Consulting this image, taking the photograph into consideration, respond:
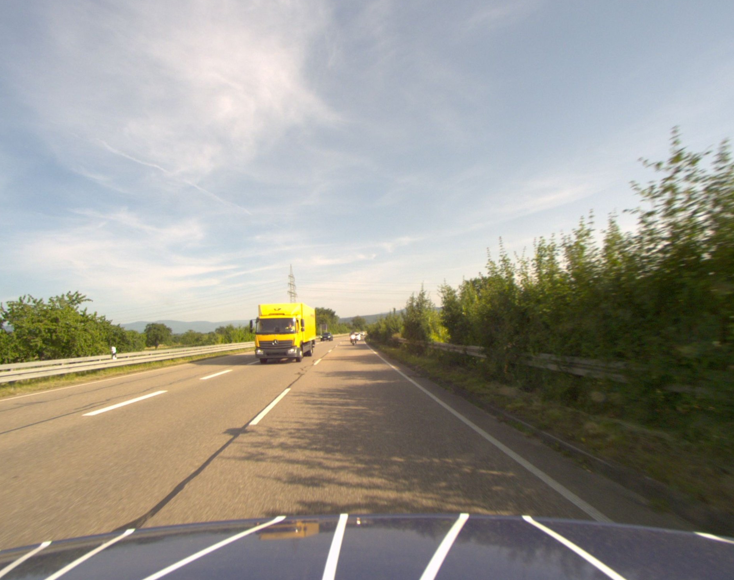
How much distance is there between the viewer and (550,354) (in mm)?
6547

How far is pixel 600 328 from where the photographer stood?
5358 millimetres

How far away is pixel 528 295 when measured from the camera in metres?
7.64

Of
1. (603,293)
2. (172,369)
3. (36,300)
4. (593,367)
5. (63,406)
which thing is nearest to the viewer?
(603,293)

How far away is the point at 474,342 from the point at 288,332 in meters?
10.5

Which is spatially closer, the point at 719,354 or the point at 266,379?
the point at 719,354

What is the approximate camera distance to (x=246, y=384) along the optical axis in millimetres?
11665

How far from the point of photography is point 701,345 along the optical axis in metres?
3.88

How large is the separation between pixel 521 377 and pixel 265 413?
532 cm

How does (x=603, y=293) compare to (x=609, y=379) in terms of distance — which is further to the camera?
(x=609, y=379)

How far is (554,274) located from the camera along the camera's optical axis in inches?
265

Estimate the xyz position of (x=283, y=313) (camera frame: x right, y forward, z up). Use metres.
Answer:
(-4.54, 18.84, -1.30)

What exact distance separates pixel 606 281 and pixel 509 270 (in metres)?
2.41

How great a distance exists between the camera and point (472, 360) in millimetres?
10899

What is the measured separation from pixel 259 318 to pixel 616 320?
17694 millimetres

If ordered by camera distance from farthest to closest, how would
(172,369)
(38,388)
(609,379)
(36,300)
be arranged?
(36,300)
(172,369)
(38,388)
(609,379)

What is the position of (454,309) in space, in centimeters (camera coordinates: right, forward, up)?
(285, 1197, -70)

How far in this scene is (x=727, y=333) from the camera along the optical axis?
11.8 feet

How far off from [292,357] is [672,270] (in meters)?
16.2

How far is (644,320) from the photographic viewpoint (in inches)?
181

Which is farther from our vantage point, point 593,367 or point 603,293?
point 593,367

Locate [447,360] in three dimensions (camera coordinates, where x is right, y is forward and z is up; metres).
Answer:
(2.94, 13.22, -2.64)

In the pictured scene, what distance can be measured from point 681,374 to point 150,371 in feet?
63.1
